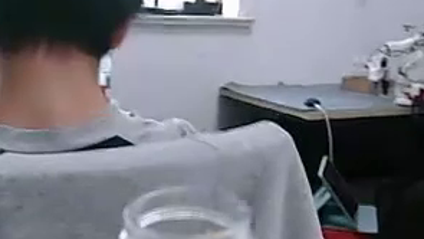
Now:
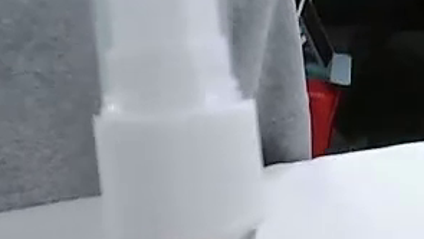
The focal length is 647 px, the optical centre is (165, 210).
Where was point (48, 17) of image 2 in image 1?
[104, 195]
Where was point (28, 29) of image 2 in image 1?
[89, 205]
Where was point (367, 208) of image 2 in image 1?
out of view
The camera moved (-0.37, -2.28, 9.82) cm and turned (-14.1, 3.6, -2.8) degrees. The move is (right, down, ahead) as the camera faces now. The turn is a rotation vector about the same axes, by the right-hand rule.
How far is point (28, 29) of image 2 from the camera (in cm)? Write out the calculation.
In image 1: (89, 205)
Lens distortion: small
Without the rotation = (89, 205) rotated by (14.1, -3.6, 2.8) degrees = (48, 36)
Shift in x = 48 - 28 = 20 px
Pixels from centre = 48 - 165 = -117 px
Depth = (focal length * move right - pixels from centre * move ahead) / shift = (647 * (-0.37) - (-117) * 9.82) / 20 = (-239.39 - (-1148.94)) / 20 = 909.55 / 20 = 45.5 cm
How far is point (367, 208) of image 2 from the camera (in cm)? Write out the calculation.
In image 1: out of view, so can't triangulate
Depth by eye ≈ 55.2 cm
